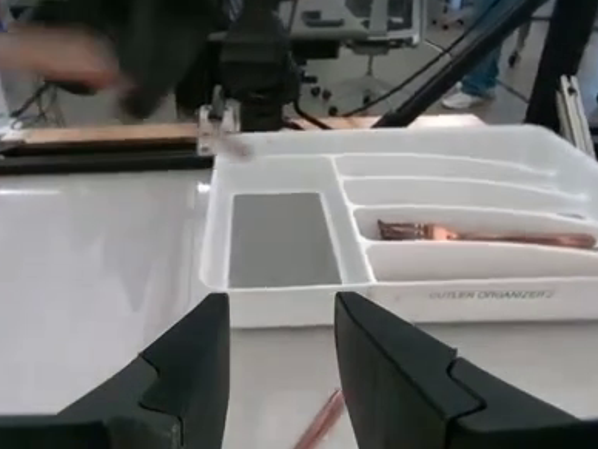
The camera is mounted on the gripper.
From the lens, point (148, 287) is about 421 millimetres away.
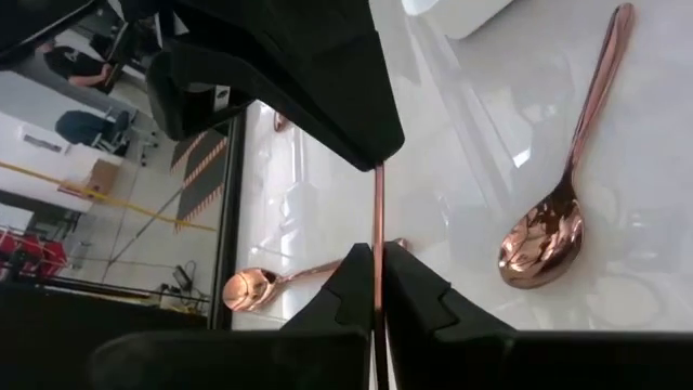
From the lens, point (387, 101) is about 113 millimetres away.
